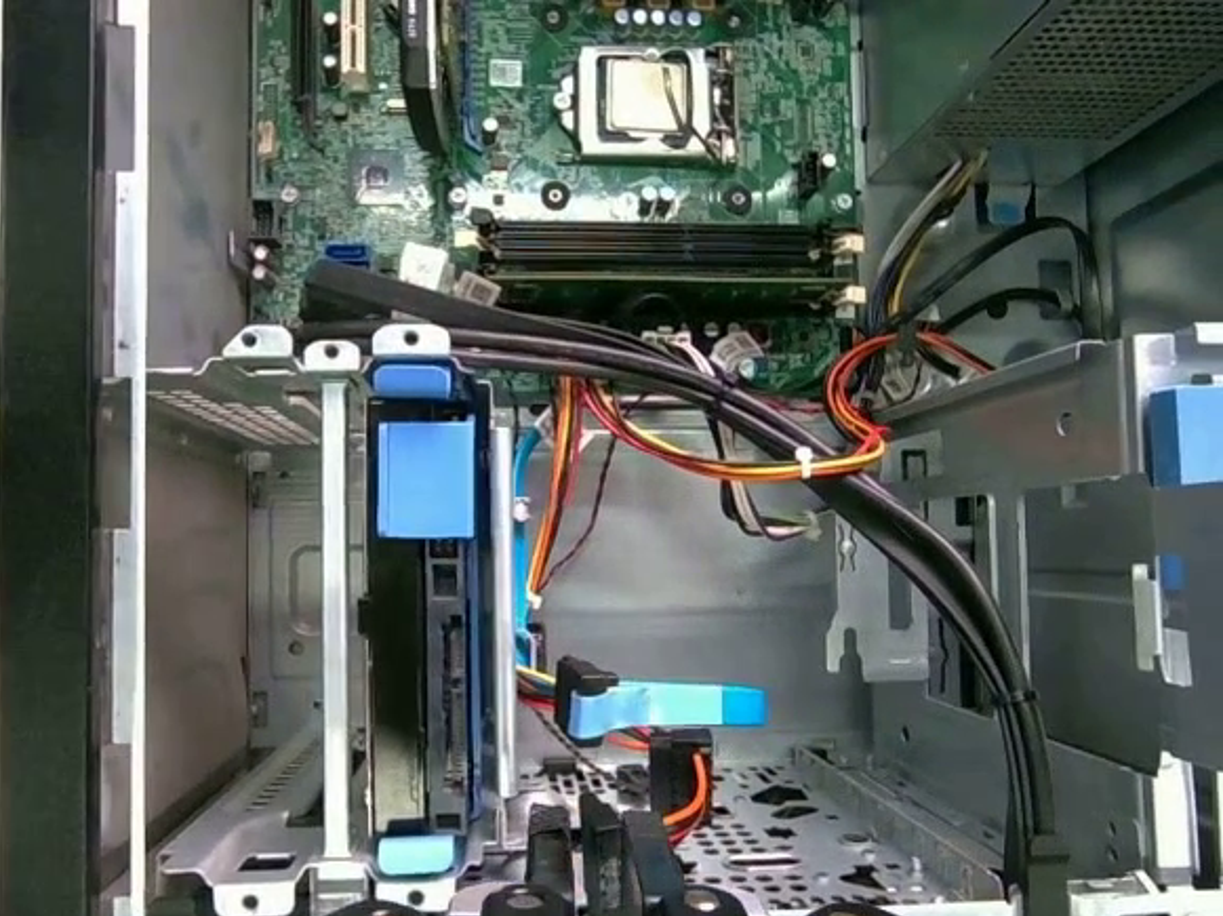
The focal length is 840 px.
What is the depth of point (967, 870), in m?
0.207
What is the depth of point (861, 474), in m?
0.252
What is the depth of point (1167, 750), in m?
0.184
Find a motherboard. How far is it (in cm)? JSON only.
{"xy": [636, 167], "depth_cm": 33.4}
